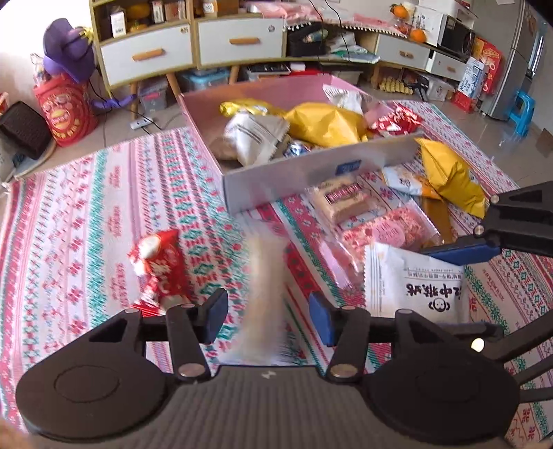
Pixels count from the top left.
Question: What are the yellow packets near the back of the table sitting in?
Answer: an open box

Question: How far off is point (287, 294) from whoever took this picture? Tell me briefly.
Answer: Point (287, 294) has a depth from the camera of 7.2 inches.

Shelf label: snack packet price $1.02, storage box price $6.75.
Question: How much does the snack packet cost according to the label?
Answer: $1.02

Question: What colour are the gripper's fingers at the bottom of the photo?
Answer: black

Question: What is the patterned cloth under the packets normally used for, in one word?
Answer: covering

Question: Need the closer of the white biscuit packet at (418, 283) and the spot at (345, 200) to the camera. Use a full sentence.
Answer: In the depth comparison of the white biscuit packet at (418, 283) and the spot at (345, 200), the closer one is the white biscuit packet.

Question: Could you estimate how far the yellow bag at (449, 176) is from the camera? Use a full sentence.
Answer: The yellow bag at (449, 176) lies at roughly 7.9 inches from the camera.

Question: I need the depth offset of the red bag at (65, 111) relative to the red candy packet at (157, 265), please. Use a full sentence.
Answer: The extra depth of the red bag at (65, 111) over the red candy packet at (157, 265) is 23.6 inches.

